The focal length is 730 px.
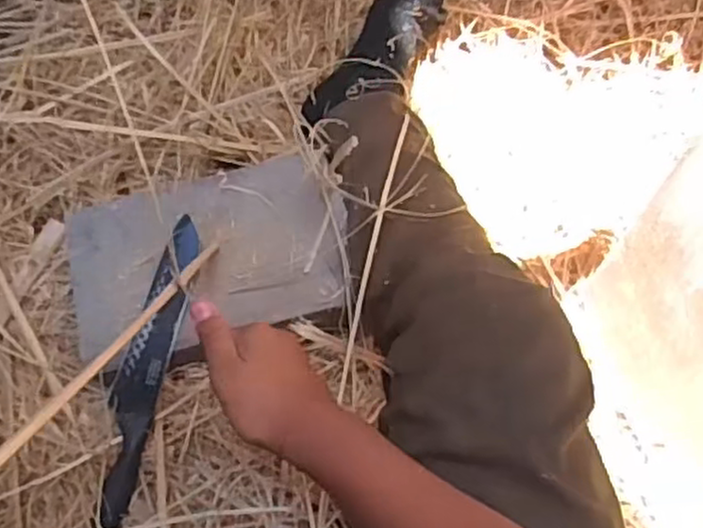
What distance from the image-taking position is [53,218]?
2.687ft

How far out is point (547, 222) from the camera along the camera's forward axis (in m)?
0.847

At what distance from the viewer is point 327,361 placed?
0.705m

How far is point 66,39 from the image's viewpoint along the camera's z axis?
0.860 metres

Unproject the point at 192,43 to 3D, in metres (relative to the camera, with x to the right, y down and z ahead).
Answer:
(-0.177, -0.244, 0.816)

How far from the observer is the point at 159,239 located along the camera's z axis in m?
0.704

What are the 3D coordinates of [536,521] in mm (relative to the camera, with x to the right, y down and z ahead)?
(108, 151, 431)

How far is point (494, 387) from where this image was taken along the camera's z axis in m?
0.477

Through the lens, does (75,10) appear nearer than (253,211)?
No

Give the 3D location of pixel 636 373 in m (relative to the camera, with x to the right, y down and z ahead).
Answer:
(0.280, 0.109, 0.735)

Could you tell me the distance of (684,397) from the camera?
2.281 feet

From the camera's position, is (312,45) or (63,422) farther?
(312,45)

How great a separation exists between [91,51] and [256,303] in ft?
1.300

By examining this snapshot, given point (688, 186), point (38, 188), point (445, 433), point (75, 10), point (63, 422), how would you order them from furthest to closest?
point (75, 10)
point (38, 188)
point (63, 422)
point (688, 186)
point (445, 433)

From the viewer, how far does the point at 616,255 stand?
727mm

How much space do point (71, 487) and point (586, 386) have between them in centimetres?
45.1

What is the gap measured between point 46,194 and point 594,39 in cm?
69.0

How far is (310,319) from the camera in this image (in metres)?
0.685

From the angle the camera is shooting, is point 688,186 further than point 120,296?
No

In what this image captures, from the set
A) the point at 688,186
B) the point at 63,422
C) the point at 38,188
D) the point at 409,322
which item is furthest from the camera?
the point at 38,188

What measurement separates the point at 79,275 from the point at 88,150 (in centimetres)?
17.4

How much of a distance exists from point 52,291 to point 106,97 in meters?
0.227

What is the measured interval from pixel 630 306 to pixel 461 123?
30.5 cm
